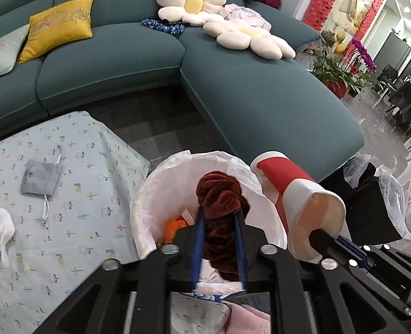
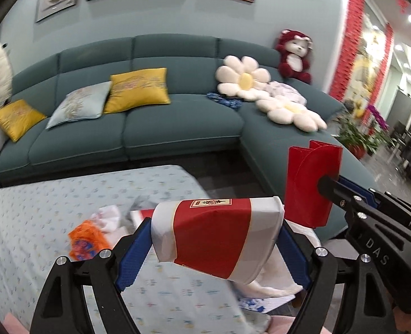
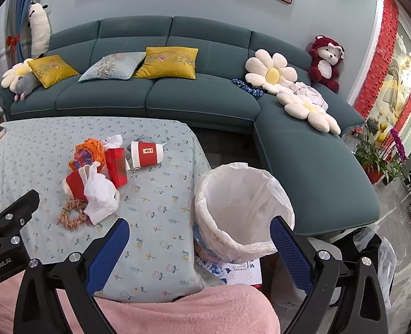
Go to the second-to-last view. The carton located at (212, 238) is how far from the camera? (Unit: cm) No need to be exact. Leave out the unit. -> 10
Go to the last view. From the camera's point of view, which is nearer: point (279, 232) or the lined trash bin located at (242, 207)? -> point (279, 232)
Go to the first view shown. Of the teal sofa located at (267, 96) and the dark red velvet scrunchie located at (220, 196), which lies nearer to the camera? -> dark red velvet scrunchie
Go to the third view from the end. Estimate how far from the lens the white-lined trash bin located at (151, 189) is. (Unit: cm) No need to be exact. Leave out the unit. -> 32
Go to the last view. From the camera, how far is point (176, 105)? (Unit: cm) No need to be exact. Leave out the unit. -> 96
